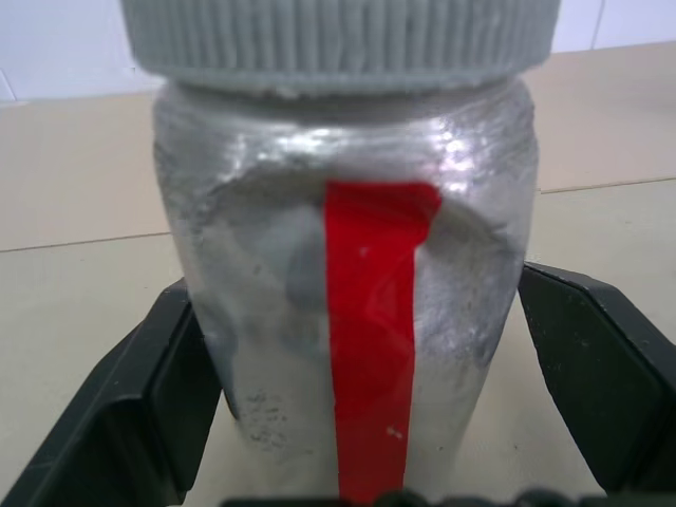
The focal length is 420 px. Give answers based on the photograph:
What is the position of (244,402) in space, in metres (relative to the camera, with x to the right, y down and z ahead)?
(-0.016, 0.025, 0.069)

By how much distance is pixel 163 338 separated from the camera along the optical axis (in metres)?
0.064

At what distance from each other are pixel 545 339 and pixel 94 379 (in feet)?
0.266

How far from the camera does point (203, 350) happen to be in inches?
2.81

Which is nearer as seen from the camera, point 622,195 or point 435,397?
point 435,397

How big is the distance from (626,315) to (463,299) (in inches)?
1.17

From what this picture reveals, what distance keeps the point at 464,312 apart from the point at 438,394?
0.014 metres

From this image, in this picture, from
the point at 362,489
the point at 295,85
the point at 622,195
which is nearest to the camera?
the point at 295,85

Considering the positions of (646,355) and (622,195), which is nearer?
(646,355)

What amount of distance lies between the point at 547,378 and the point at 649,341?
0.079ft

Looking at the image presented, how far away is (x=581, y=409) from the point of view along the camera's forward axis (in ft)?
0.239

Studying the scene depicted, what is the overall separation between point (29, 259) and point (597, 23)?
23.80 inches

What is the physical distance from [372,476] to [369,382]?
0.023 meters

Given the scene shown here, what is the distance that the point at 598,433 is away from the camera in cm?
6.9

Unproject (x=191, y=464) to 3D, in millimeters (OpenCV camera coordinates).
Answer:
(-25, 35, 69)

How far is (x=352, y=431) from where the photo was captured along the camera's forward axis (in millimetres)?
65

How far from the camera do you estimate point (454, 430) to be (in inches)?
2.95

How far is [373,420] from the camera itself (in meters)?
0.064

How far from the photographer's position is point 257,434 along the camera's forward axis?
0.072 m

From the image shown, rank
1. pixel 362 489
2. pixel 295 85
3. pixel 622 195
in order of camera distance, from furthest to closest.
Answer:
pixel 622 195 → pixel 362 489 → pixel 295 85

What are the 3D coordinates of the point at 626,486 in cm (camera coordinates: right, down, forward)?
(4.5, 3.6, 6.5)

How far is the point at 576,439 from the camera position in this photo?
0.074 metres
